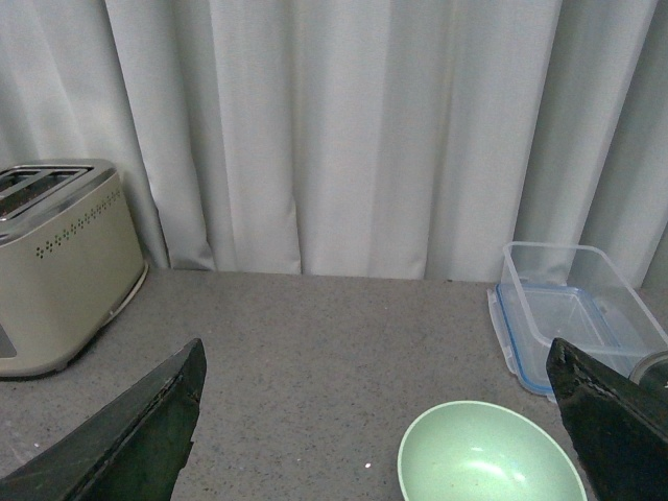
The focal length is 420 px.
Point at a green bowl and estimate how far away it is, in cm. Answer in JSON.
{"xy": [472, 451], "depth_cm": 36.9}
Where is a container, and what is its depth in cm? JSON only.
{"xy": [557, 291], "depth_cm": 59.8}
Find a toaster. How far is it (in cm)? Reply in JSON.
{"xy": [73, 265], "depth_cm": 47.8}
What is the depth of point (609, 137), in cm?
51.4
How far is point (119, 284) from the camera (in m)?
0.568
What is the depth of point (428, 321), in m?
0.547
